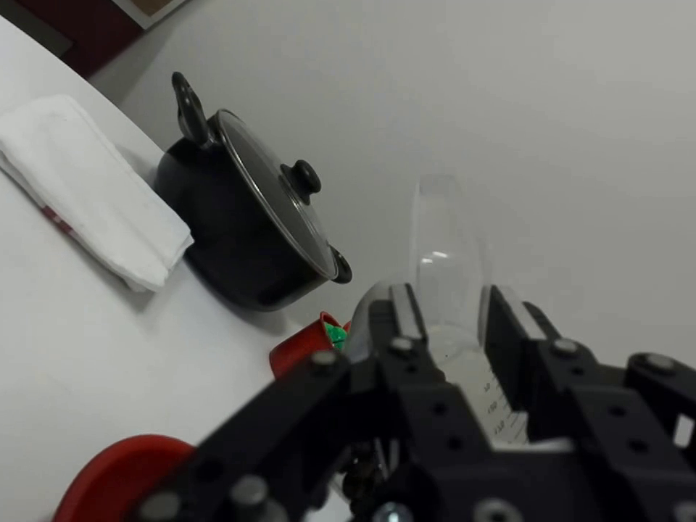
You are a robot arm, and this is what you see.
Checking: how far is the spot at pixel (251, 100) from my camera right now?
108.5 centimeters

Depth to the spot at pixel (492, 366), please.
15.4 centimeters

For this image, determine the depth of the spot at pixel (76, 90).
56.6 centimeters

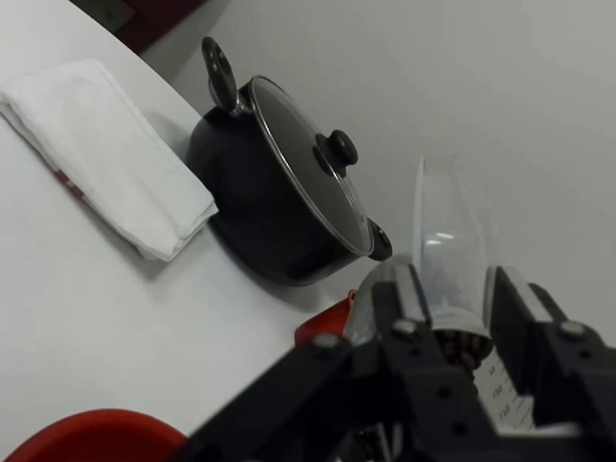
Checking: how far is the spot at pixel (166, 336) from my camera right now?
41.2 centimeters

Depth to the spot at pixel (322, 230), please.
54.5 centimeters

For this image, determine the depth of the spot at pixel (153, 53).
132.0 centimeters

